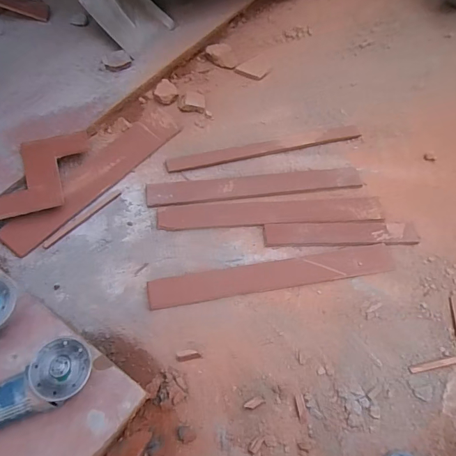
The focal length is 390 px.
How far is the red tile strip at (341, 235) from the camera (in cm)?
81.7
